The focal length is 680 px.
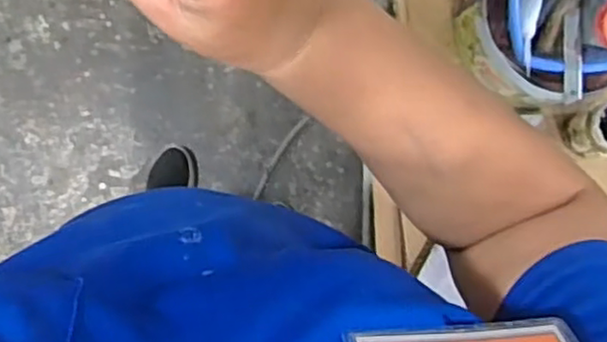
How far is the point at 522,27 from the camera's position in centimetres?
73.1

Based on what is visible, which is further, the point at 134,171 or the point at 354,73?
the point at 134,171

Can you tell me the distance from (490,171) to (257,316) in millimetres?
158

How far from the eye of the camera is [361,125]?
0.34 m

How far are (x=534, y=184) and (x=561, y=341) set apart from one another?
11.5 centimetres

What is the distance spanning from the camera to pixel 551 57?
29.30 inches

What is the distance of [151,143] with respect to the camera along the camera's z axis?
1413mm

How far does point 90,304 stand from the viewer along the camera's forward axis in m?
0.28

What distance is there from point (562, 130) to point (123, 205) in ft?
1.83

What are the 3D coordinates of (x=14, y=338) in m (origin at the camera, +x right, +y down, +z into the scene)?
(-0.111, 0.064, 0.253)

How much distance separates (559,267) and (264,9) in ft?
0.64

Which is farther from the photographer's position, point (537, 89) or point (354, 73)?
point (537, 89)

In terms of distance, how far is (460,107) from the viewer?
36.1 centimetres

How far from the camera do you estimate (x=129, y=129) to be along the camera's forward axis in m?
1.41

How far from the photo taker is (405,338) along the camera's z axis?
0.914 ft

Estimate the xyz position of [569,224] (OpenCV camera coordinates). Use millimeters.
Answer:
(148, 31, 391)

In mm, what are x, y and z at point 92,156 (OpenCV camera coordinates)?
(-443, -29, 1411)

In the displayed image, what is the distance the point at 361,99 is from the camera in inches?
12.70

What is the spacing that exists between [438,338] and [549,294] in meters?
0.08

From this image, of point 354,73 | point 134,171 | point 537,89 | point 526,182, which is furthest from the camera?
point 134,171

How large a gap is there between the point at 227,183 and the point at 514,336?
1.15 metres

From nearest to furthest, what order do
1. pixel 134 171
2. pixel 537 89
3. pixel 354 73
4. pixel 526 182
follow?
pixel 354 73
pixel 526 182
pixel 537 89
pixel 134 171
